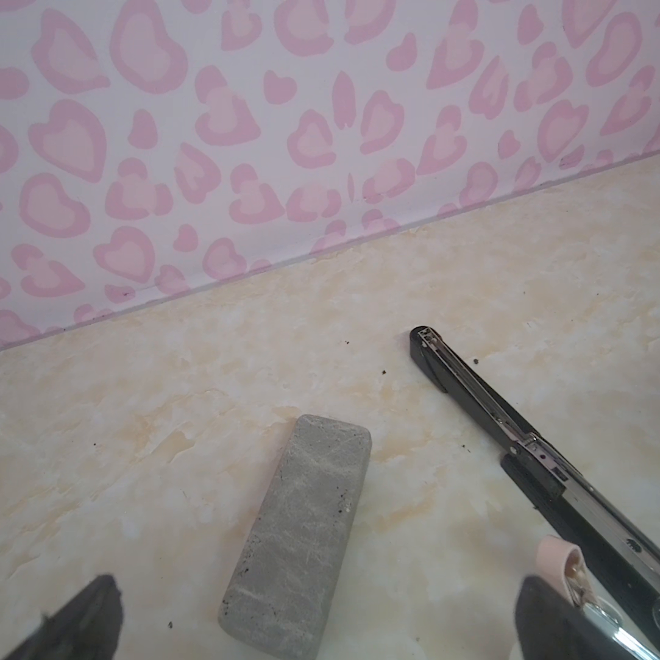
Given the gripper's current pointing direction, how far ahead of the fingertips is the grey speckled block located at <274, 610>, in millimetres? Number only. 107
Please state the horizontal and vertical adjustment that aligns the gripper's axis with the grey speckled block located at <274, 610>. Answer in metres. left 0.023, down 0.161
